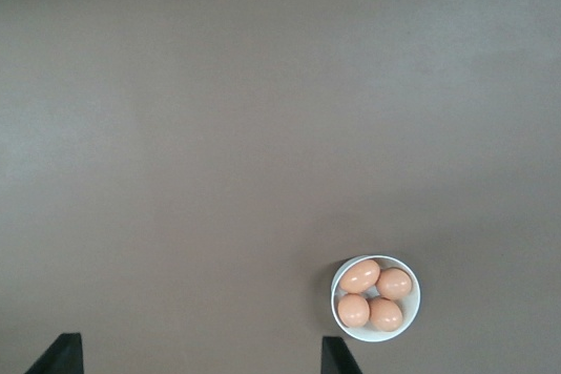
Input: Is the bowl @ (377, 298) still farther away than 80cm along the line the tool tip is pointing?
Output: no
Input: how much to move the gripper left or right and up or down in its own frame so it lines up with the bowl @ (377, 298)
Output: 21.2cm right, 12.3cm down
